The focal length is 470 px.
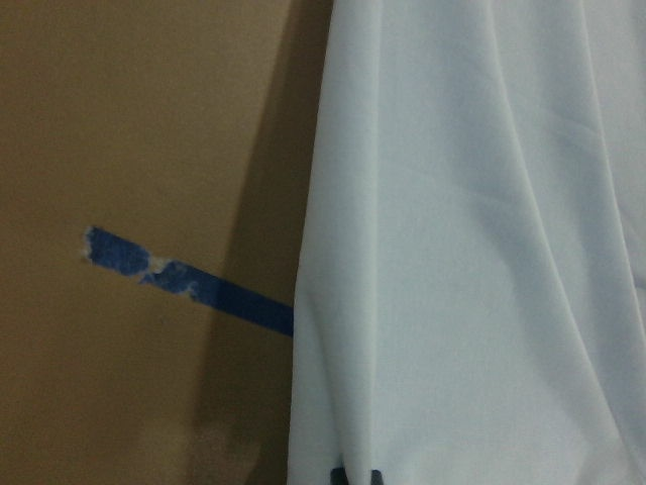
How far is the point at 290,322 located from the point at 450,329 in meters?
0.079

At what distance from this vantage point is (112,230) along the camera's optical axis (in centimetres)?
13.9

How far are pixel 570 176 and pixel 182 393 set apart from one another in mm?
213

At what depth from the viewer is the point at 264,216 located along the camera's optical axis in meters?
0.162

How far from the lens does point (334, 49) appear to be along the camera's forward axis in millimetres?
166

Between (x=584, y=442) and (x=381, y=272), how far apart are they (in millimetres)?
172

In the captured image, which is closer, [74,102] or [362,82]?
[74,102]

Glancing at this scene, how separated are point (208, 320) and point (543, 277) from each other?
0.167 meters

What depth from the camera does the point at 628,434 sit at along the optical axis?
278 millimetres

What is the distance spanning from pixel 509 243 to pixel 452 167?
0.050 meters

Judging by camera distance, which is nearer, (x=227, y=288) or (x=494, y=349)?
(x=227, y=288)

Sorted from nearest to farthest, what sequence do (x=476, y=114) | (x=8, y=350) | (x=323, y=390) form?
1. (x=8, y=350)
2. (x=323, y=390)
3. (x=476, y=114)

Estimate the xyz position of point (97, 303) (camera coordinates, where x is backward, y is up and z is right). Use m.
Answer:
(-0.139, -0.017, -0.067)

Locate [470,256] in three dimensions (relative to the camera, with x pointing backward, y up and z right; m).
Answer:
(-0.211, -0.005, 0.066)

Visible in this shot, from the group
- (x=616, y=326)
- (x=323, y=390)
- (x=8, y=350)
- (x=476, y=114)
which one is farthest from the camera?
(x=616, y=326)

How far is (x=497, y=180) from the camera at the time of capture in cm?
21.3

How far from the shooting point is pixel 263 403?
0.548 ft

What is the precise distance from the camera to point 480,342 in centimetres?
21.7

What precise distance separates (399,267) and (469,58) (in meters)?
0.095

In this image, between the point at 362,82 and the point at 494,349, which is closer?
the point at 362,82

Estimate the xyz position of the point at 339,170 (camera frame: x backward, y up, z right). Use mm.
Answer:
(-161, 26, 6)

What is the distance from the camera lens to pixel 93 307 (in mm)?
138

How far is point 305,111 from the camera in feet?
0.549
